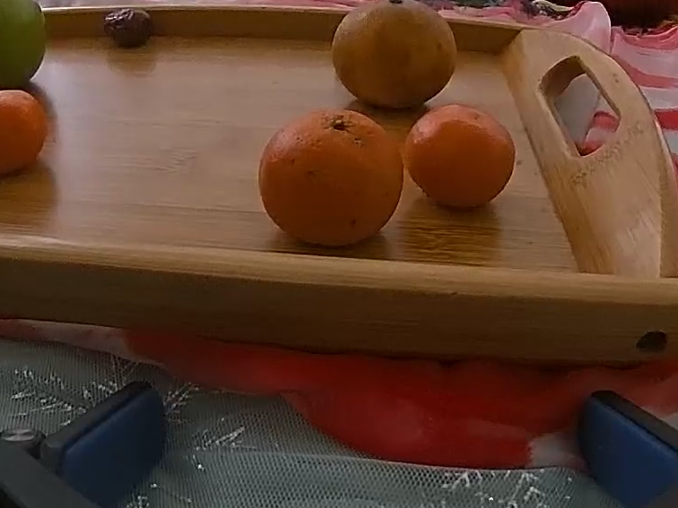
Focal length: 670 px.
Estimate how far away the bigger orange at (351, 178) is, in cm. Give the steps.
Actual span ≈ 4.0 cm
Endpoints: (258, 178), (403, 178)
Span in the image = 403 - 258 = 145 px
Distance = focal length · actual span / span in the image = 670 · 4.0 / 145 = 18.5 cm
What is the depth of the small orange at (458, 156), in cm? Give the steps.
Actual span ≈ 3.4 cm
Endpoints: (410, 132), (508, 181)
Span in the image = √((508 - 410)² + (181 - 132)²) = 110 px
Distance = focal length · actual span / span in the image = 670 · 3.4 / 110 = 20.7 cm
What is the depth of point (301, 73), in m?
0.312
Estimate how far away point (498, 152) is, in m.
0.202
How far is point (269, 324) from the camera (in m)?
0.152
